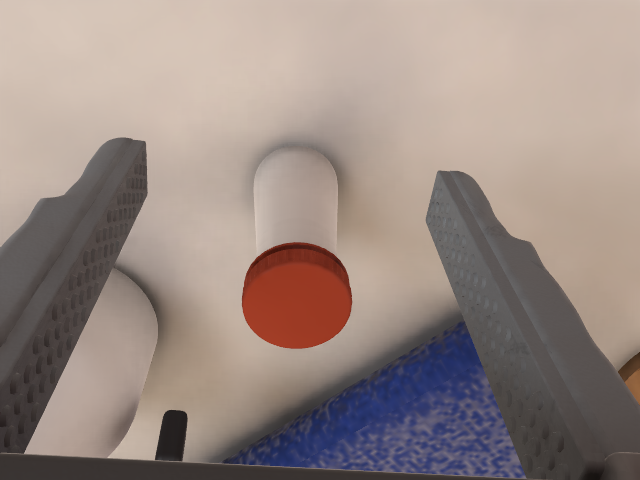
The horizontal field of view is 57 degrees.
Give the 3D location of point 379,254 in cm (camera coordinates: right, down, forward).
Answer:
(2.8, 0.7, 27.8)

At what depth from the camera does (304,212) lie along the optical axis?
0.20 meters

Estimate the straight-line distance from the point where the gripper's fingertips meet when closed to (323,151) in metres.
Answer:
0.09

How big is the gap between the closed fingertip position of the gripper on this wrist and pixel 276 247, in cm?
2.3

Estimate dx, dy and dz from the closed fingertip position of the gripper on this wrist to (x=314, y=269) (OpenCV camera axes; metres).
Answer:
(0.006, 0.025, 0.005)

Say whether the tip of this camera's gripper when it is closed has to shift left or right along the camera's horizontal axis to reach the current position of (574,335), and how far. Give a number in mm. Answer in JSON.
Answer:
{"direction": "right", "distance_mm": 54}

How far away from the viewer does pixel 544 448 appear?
0.09m

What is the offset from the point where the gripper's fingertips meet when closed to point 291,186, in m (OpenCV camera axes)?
(-0.003, -0.003, 0.050)

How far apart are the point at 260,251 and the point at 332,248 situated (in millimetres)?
24

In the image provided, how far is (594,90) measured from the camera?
0.789ft

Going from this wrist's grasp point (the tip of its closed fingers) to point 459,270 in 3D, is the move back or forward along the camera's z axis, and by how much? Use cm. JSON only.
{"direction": "back", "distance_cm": 2.9}

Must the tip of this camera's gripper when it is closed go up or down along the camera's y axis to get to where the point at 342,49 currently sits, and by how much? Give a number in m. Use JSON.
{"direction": "up", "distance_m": 0.058}

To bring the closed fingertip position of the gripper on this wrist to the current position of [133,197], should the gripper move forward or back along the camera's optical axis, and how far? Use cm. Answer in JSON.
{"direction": "back", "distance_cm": 2.0}

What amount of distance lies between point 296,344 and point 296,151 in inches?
3.44

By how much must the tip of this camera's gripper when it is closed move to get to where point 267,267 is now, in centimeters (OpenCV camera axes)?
(-0.8, 2.5, 0.5)

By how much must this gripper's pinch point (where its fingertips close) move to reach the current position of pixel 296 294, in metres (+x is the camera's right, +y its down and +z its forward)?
(0.001, 0.033, 0.009)

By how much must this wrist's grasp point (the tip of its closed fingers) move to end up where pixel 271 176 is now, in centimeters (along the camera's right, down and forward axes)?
(-1.1, -0.8, 6.1)

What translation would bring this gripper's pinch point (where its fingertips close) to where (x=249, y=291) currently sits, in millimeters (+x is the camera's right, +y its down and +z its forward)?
(-13, 32, 8)

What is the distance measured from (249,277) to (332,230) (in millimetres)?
41

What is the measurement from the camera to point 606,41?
23.0cm
